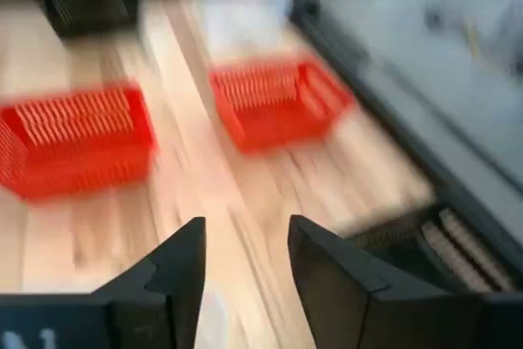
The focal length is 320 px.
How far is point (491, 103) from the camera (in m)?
2.02
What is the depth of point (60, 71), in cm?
46.8
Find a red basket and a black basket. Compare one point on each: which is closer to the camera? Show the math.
Red basket: at (73, 144), depth ~ 37.6 cm
Black basket: at (79, 17), depth ~ 51.1 cm
Depths: 37.6 < 51.1
Closer: red basket
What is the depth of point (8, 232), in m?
0.30
